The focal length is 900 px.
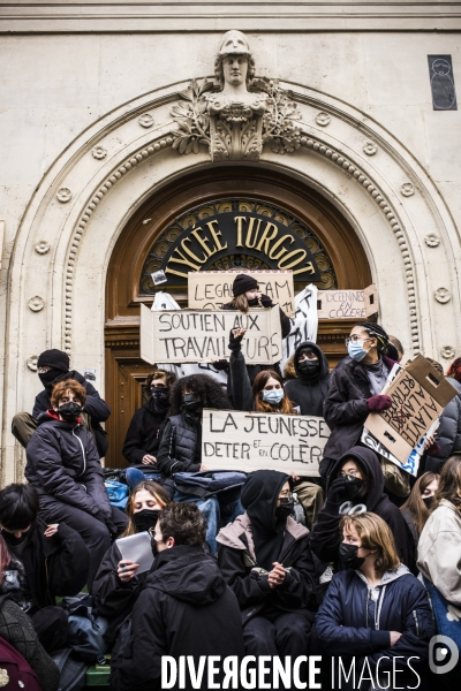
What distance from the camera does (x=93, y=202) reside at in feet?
32.2

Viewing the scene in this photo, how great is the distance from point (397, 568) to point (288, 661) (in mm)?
842

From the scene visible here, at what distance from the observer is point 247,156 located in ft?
33.1

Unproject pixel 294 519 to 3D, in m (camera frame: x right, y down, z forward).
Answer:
(0.44, 1.20, 6.16)

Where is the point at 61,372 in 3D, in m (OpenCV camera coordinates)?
(-1.47, 0.24, 7.79)

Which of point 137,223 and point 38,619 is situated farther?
point 137,223

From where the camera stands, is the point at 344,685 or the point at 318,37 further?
the point at 318,37

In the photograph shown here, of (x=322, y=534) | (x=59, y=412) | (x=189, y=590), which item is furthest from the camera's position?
(x=59, y=412)

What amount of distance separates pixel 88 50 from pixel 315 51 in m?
2.59

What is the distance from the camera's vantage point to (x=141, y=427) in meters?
8.24

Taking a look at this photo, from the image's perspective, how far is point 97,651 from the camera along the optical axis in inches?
217

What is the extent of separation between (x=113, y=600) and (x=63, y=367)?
2.83m

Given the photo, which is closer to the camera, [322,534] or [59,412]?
[322,534]

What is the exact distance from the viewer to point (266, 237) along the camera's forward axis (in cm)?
1008

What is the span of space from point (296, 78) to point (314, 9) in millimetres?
893

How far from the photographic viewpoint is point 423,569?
5289 mm

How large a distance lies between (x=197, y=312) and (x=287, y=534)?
9.68 ft

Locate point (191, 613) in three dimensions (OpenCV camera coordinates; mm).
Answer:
(-198, 1374, 4602)

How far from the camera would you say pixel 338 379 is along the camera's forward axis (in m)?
6.91

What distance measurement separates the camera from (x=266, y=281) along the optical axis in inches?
364

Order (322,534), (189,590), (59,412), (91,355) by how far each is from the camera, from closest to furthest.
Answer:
(189,590), (322,534), (59,412), (91,355)

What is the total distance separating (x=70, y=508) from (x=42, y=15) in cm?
624

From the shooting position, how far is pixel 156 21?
10.3 metres
